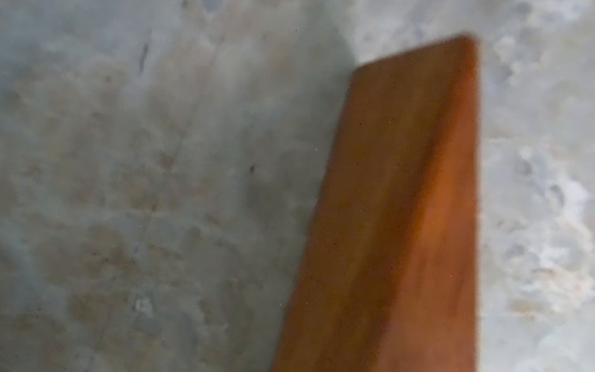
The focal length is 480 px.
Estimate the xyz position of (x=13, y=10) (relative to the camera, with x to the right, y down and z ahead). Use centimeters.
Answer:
(-4.4, -2.6, 7.1)

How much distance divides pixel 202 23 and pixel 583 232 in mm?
81

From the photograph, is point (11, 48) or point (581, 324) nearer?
point (11, 48)

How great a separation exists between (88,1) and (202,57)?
0.020 m

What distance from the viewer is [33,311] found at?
75 millimetres

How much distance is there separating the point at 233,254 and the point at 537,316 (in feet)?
0.208

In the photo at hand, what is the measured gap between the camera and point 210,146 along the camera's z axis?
3.28 inches

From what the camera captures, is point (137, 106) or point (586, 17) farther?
point (586, 17)

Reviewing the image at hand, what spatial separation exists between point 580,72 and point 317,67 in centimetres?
4.7

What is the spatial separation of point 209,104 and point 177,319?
0.119 ft

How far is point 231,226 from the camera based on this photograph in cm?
8.6

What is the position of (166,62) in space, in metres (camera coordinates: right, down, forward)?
(-0.022, -0.019, 0.080)

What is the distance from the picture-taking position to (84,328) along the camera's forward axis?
7.8 cm

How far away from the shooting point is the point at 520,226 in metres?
0.105

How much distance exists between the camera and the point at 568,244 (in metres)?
0.109

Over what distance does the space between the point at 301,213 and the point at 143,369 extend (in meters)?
0.040

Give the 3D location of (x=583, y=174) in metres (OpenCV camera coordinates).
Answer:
(0.050, 0.000, 0.108)

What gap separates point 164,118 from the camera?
8.0 centimetres

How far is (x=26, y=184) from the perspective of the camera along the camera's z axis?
7.3 centimetres

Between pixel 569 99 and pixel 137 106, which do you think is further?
pixel 569 99

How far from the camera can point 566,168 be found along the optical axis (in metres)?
0.106
